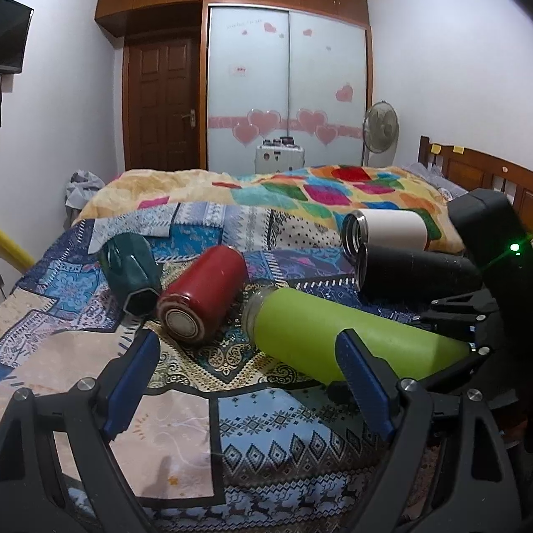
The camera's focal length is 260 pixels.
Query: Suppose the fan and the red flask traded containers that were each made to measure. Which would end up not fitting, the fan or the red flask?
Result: the fan
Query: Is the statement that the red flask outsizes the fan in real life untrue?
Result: yes
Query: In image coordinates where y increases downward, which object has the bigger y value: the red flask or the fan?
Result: the red flask
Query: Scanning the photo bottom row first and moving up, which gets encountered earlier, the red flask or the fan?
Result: the red flask
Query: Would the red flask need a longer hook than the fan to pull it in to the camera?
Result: no
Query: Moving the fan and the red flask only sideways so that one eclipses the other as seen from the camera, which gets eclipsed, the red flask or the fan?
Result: the fan
